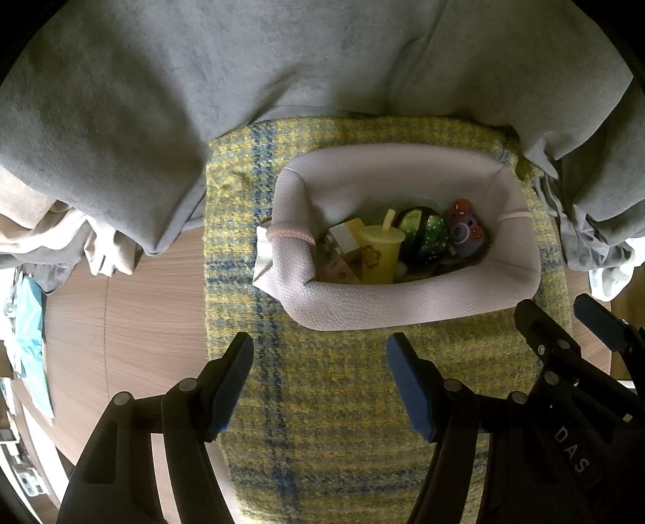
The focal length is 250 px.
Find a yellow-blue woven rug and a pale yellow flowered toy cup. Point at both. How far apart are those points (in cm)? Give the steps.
Yellow-blue woven rug: at (319, 443), depth ≈ 23.6 cm
Pale yellow flowered toy cup: at (379, 241), depth ≈ 21.9 cm
Difference across the image ≈ 23.2 cm
Depth difference = 23.6 - 21.9 = 1.7 cm
Straight-line distance = √(difference across the image² + depth difference²) = √(23.2² + 1.7²) = 23.3 cm
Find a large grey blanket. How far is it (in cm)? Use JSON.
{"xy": [211, 75], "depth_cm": 15.8}
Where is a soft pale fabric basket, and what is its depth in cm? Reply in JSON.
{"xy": [325, 186], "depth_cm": 20.0}
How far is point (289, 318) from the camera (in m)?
0.268
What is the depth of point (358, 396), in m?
0.245
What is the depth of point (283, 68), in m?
0.151
